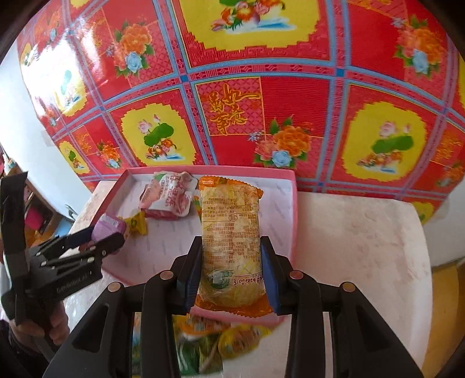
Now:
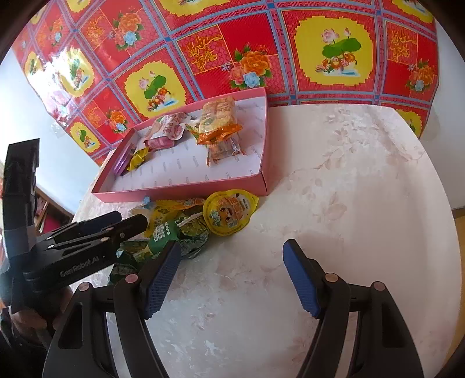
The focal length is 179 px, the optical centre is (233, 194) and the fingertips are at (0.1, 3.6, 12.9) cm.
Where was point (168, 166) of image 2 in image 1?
[168, 248]
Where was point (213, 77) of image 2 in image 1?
[234, 144]
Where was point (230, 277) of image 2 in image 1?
out of view
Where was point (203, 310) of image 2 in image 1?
out of view
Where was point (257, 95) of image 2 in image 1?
[282, 177]
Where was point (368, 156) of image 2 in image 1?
[380, 274]
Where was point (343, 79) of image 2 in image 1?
[380, 175]
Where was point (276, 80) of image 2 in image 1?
[310, 164]
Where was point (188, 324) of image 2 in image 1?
out of view
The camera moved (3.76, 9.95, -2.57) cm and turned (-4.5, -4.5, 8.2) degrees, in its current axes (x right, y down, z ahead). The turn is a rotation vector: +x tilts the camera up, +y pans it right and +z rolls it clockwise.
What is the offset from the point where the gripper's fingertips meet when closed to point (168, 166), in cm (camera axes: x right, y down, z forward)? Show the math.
Same point in image 1: (168, 248)
Lens distortion: too large to triangulate
Depth by eye ≈ 23.6 cm
Right of the camera ≈ -9.0 cm
Down from the camera ≈ -4.0 cm
From the fingertips = (right, down, depth) - fingertips = (-9.0, -4.0, 23.6) - (0.1, 3.6, 12.9) = (-9.1, -7.6, 10.7) cm
Between the fingers? no
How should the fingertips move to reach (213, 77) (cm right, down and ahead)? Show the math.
Same point in image 1: (234, 144)
Lens distortion: too large to triangulate
Depth by eye ≈ 22.3 cm
Right of the camera ≈ -2.9 cm
Down from the camera ≈ -17.4 cm
From the fingertips = (right, down, depth) - fingertips = (-2.9, -17.4, 22.3) - (0.1, 3.6, 12.9) = (-3.0, -21.0, 9.4) cm
Between the fingers? no
